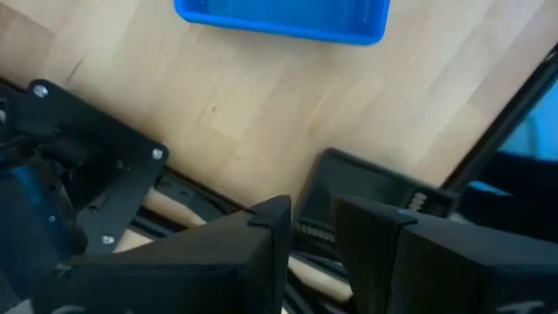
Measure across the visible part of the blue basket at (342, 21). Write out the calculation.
Actual span ≈ 14.5 cm
Edge pixels: (192, 22), (385, 22)
Span in pixels = 385 - 192 = 193 px
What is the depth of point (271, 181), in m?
0.319
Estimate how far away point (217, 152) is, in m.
0.300
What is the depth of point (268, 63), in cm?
27.9
